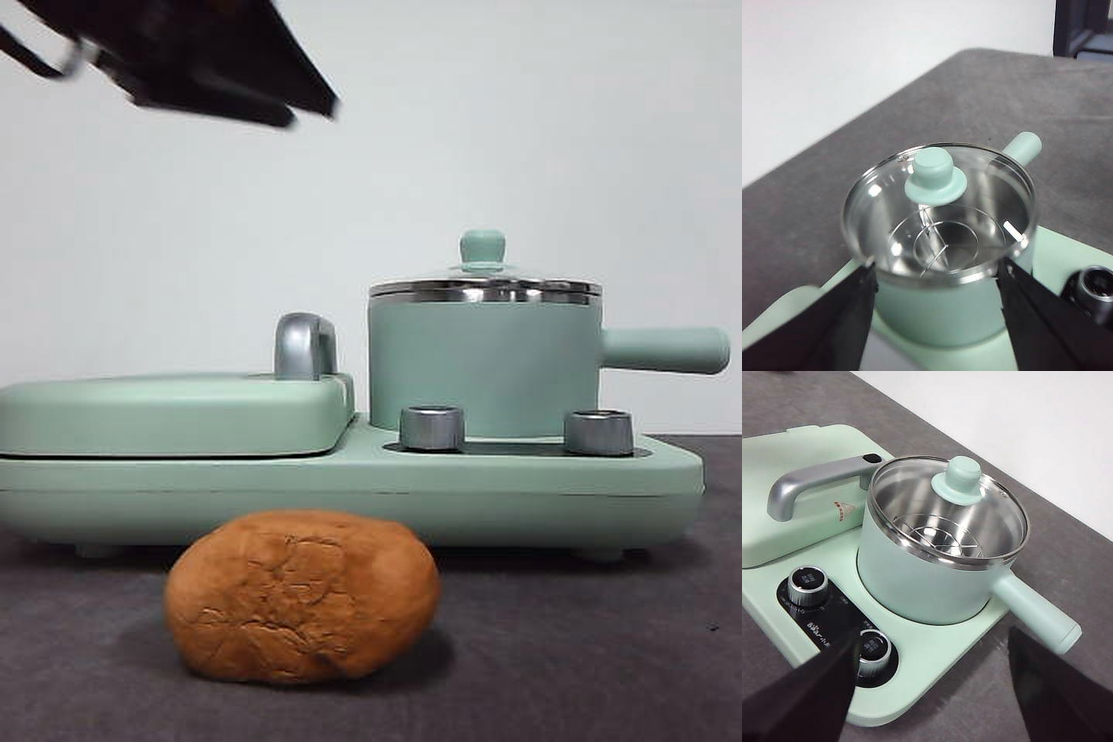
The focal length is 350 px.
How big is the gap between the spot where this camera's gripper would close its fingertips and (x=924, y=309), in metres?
0.14

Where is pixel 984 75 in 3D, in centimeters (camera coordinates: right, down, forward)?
(12.8, -24.6, 78.8)

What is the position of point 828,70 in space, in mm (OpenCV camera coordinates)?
(-178, -208, 639)

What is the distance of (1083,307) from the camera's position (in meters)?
0.28

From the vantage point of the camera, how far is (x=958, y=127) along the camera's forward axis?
63.8 cm

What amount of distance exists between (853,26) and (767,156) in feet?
0.92

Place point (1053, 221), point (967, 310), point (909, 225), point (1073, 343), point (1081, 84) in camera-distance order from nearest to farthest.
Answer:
1. point (1073, 343)
2. point (967, 310)
3. point (909, 225)
4. point (1053, 221)
5. point (1081, 84)

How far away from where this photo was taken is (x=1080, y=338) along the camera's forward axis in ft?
0.24

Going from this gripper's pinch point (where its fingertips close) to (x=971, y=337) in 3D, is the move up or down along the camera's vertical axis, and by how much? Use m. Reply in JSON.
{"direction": "down", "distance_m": 0.087}

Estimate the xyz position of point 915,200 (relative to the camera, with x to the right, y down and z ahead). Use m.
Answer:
(-0.009, 0.012, 0.267)

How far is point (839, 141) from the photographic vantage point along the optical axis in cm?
65.5

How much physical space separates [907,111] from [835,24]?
19.9 centimetres

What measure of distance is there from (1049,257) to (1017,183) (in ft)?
0.28

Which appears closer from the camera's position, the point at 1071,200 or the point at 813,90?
the point at 1071,200

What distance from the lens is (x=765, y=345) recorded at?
0.247ft

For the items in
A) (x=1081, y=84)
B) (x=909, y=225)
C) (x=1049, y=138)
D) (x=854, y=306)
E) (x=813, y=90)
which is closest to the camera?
(x=854, y=306)

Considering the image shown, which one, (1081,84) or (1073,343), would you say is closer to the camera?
(1073,343)

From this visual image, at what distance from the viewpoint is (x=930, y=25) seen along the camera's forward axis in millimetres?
815

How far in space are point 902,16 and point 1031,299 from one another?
75.6cm

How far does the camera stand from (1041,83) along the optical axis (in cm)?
72.9

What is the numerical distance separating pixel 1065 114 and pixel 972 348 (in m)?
0.48

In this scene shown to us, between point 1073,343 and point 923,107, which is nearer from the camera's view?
point 1073,343

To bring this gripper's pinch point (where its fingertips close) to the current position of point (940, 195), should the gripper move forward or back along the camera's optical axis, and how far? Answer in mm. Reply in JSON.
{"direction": "forward", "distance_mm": 138}

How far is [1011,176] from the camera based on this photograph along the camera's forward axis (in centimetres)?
31.1

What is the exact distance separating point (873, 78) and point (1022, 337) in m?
0.70

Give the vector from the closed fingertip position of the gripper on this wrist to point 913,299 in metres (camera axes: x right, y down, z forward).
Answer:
(-0.014, 0.049, 0.119)

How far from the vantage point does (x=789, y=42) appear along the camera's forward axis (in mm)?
567
